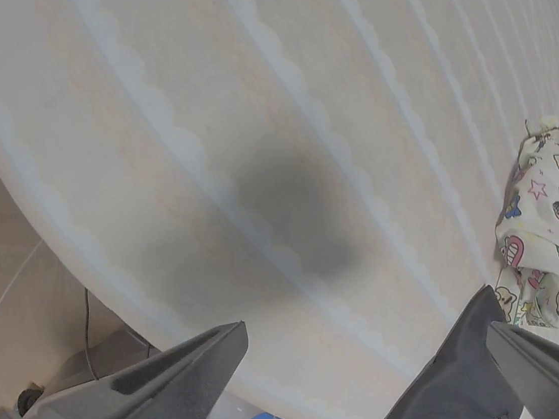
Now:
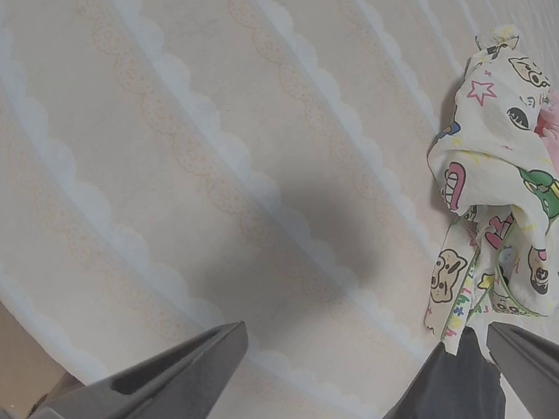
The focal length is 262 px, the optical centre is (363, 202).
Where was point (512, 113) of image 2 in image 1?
[555, 205]
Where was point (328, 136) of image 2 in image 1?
[453, 231]
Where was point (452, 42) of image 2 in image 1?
[513, 134]
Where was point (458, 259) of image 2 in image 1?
[510, 295]
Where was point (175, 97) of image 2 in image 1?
[383, 227]
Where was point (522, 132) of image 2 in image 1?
out of view
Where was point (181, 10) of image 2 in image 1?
[379, 156]
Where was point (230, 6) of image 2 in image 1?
[406, 148]
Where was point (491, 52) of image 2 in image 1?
[538, 140]
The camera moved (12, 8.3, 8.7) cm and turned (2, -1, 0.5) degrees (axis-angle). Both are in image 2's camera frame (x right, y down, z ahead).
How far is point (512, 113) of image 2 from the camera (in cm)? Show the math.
Same point in image 1: (555, 205)
Lens distortion: too large to triangulate
Depth by eye ≈ 18.6 cm
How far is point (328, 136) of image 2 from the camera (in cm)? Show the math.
Same point in image 1: (453, 231)
Lens distortion: small
With the camera's turn undone = (453, 231) rotated by (-2, 1, -0.5) degrees = (459, 240)
Parallax in x = 459 - 328 = 131 px
Pixels from centre = 459 - 363 = 96 px
Depth = (focal length * move right - pixels from centre * move ahead) / parallax = (262 * 12 - 96 * 8.7) / 131 = (3144 - 835.2) / 131 = 2308.8 / 131 = 17.6 cm
